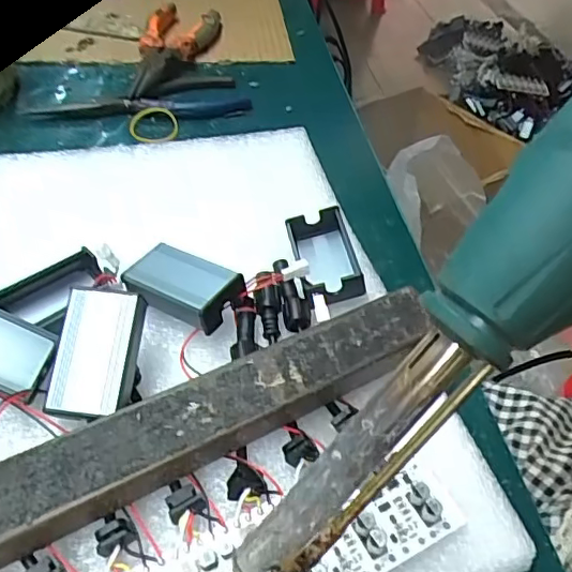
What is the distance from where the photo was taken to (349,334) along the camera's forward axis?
0.839ft

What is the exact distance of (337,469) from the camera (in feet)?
0.500

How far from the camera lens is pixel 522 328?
139mm

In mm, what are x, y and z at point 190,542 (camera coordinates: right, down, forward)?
(-33, 89, 207)

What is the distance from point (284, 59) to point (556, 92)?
5.692ft

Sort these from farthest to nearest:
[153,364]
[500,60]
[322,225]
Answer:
[500,60] → [322,225] → [153,364]

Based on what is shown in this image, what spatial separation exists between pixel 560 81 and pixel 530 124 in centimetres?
32.8

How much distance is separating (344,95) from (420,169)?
420 millimetres

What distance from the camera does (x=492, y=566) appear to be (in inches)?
8.26

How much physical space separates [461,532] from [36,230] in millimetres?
297

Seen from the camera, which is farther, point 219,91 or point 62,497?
point 219,91

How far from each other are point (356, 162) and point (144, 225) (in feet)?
0.473

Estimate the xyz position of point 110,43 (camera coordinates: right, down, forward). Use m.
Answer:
(-0.136, -0.189, 0.465)

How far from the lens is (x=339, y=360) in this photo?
0.803 feet

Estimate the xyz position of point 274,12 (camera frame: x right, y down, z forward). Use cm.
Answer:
(-1.0, -24.5, 53.5)

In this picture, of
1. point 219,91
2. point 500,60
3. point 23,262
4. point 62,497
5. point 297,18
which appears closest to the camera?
point 62,497

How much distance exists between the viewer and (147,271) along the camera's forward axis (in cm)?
27.3

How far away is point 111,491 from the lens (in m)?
0.199

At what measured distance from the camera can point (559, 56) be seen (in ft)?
6.485

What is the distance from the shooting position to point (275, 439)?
0.775ft

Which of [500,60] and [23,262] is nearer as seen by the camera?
[23,262]

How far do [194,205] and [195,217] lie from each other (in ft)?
0.033

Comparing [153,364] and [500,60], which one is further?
[500,60]
